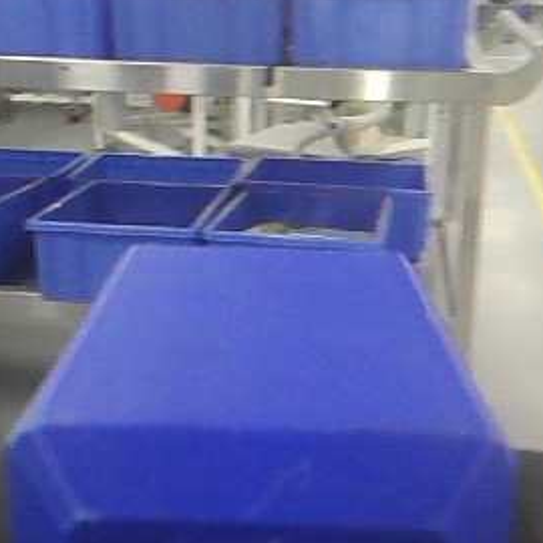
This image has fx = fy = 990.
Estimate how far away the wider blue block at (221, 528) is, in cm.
8.3
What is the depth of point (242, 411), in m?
0.08
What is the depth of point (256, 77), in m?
1.89
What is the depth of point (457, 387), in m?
0.09
